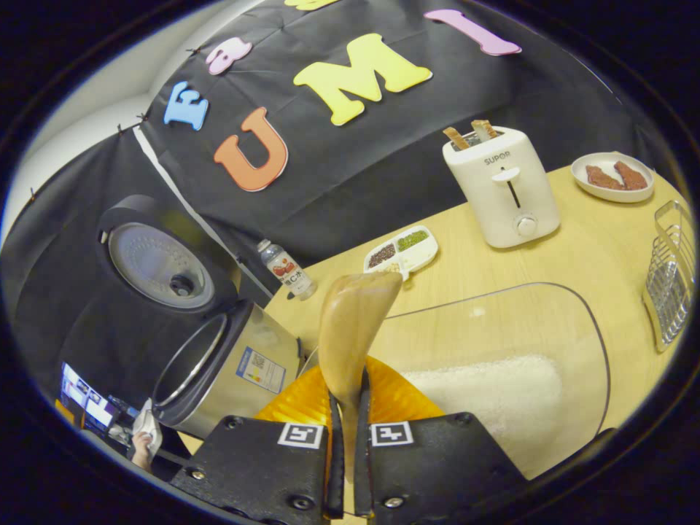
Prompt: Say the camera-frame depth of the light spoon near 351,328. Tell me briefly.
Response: I'd say 9.3 centimeters.

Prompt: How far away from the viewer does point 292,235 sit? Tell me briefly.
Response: 85.8 centimeters.

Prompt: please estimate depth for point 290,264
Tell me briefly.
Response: Approximately 55.8 centimeters.

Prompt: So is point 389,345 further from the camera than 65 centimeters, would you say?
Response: No

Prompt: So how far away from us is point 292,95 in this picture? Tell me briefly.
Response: 53.6 centimeters from the camera.

